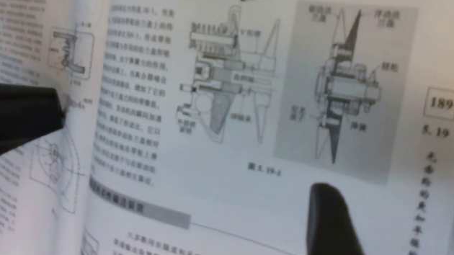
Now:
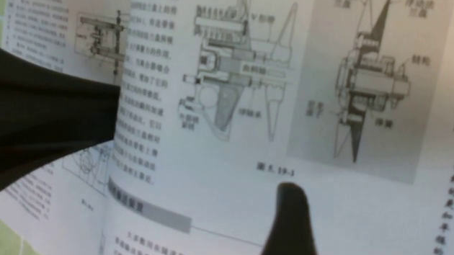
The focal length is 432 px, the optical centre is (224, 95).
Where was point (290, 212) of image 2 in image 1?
on the gripper
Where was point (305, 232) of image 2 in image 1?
on the gripper
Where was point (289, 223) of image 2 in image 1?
on the gripper
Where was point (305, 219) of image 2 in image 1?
on the gripper
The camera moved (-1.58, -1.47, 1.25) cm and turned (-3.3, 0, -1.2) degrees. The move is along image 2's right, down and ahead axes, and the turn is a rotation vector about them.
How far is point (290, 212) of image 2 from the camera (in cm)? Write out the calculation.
Match in image 1: it moves with the camera, so can't triangulate
Estimated depth ≈ 9.8 cm
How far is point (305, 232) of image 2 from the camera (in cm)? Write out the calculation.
Match in image 1: it moves with the camera, so can't triangulate
Estimated depth ≈ 9.1 cm
